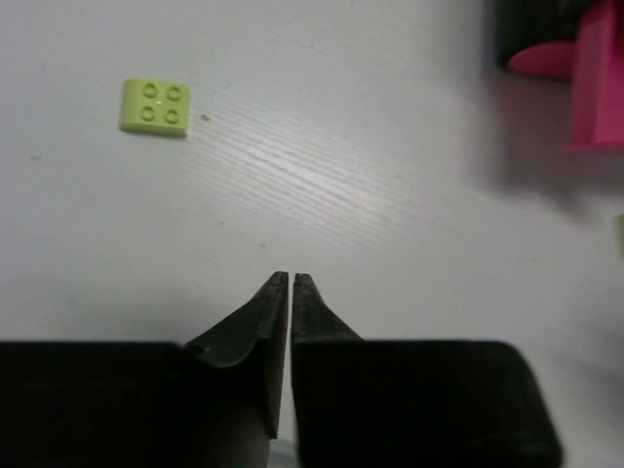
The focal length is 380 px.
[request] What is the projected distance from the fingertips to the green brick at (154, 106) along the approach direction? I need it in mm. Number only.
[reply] 152
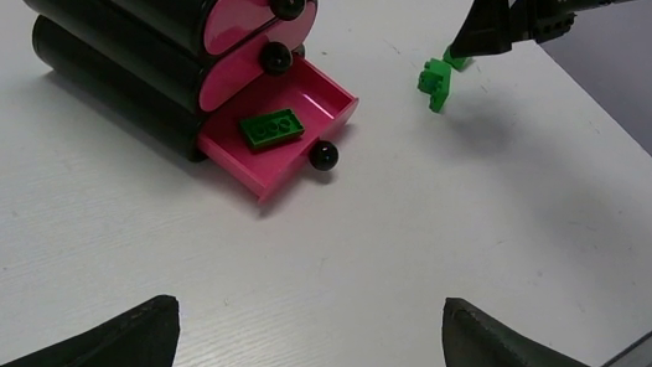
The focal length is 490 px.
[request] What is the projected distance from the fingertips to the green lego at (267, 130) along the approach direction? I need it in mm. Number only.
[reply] 328
